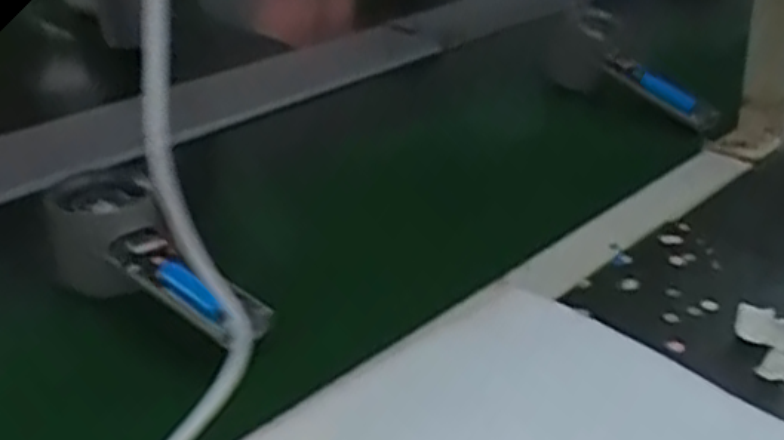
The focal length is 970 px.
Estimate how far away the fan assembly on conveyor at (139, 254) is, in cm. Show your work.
Opposite edges: (66, 178), (224, 348)
Physical size ≈ 12.3 cm
Size in the image = √((224 - 66)² + (348 - 178)²) = 232 px
Depth = focal length · physical size / size in the image = 970 · 12.3 / 232 = 51.4 cm
